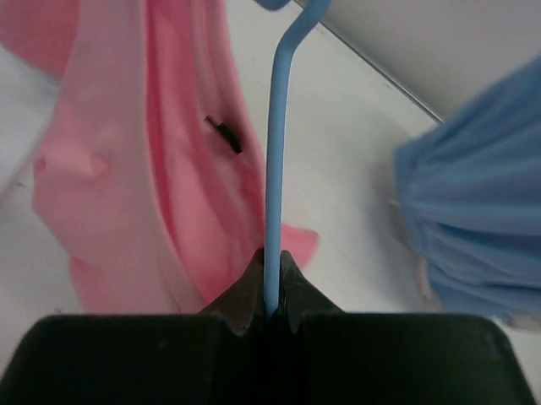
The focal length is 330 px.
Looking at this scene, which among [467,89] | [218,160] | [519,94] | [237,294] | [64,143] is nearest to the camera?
[237,294]

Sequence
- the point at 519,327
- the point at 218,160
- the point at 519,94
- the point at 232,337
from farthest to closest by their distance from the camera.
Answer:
the point at 519,327
the point at 519,94
the point at 218,160
the point at 232,337

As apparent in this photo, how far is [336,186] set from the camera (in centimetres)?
47.4

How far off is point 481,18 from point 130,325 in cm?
62.0

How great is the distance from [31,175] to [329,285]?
0.375m

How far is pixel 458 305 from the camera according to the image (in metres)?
0.377

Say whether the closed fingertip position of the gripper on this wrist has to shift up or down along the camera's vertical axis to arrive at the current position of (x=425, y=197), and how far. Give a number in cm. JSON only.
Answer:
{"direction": "up", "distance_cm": 3.3}

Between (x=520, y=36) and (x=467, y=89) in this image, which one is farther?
(x=467, y=89)

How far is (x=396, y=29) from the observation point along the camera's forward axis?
0.557 m

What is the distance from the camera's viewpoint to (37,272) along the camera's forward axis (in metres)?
0.348

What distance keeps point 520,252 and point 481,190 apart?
2.52 inches

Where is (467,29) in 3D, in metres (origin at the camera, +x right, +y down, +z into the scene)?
(0.300, -0.270, 0.497)

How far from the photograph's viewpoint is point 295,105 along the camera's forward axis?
0.504 m

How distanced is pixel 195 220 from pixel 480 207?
0.276 meters

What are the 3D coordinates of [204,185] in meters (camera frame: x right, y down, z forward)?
(-0.032, -0.010, 0.164)

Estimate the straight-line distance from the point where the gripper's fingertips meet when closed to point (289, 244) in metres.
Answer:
0.274

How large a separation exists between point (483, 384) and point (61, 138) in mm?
309

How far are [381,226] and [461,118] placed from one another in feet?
0.581

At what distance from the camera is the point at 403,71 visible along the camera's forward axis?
601mm

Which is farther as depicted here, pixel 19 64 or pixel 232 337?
pixel 19 64

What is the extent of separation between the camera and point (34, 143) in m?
0.375

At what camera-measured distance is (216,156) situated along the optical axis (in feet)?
0.508

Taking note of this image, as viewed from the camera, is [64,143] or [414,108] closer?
[64,143]

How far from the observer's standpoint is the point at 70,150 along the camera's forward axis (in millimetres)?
262

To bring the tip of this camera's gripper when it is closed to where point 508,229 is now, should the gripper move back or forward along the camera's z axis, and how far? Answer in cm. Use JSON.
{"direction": "forward", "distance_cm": 13.7}

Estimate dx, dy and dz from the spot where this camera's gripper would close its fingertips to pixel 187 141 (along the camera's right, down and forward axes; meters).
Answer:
(-0.039, -0.055, 0.016)

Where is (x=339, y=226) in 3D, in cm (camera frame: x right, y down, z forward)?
(9.4, 2.8, 45.5)
